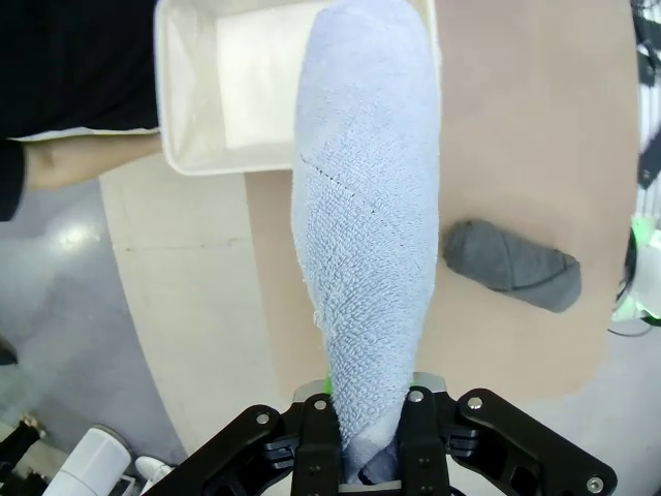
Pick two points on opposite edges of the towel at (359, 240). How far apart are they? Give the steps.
Actual size ≈ 5.1 cm
Opposite edges: (294, 240), (436, 242)
Size in pixels = √((436 - 294)² + (242 - 240)²) = 142 px
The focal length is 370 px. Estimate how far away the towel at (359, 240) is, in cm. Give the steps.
Depth = focal length · actual size / size in pixels = 370 · 5.1 / 142 = 13.3 cm
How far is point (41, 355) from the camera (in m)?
2.05
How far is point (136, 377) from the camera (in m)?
1.93
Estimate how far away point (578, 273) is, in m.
0.44
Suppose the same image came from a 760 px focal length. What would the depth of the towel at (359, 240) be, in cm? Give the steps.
Depth = focal length · actual size / size in pixels = 760 · 5.1 / 142 = 27.3 cm
